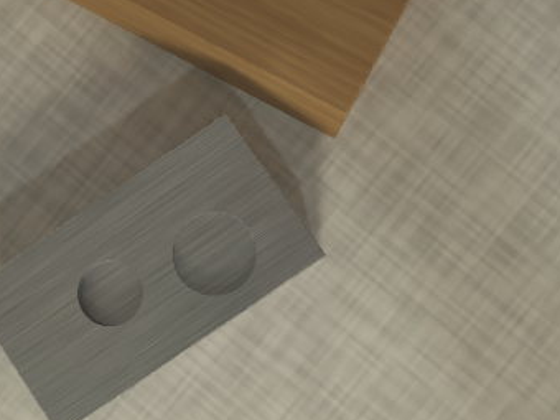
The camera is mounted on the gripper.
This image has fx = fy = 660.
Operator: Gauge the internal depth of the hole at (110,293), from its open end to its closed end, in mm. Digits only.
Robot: 6
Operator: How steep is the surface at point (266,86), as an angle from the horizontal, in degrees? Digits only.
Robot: 90
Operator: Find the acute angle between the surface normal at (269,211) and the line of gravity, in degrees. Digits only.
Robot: 0
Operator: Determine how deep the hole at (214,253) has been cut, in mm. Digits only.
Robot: 3
